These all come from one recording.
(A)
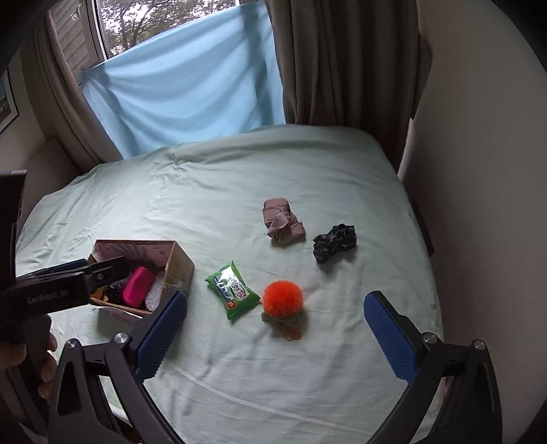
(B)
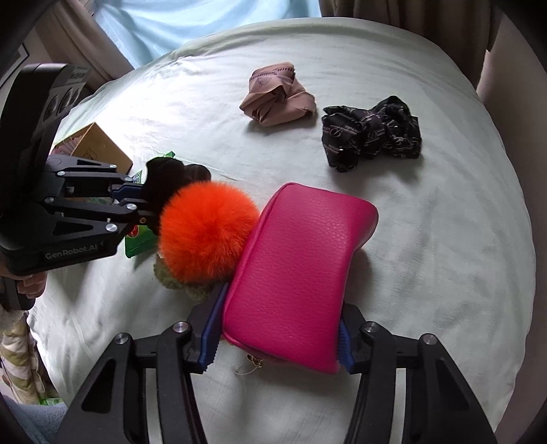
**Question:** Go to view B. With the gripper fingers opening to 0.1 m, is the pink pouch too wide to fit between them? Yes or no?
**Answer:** No.

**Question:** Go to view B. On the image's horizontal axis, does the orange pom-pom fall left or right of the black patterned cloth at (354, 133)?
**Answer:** left

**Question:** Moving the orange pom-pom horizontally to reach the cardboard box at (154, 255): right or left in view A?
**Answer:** left

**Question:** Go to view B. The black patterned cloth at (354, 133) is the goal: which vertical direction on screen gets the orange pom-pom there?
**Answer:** up

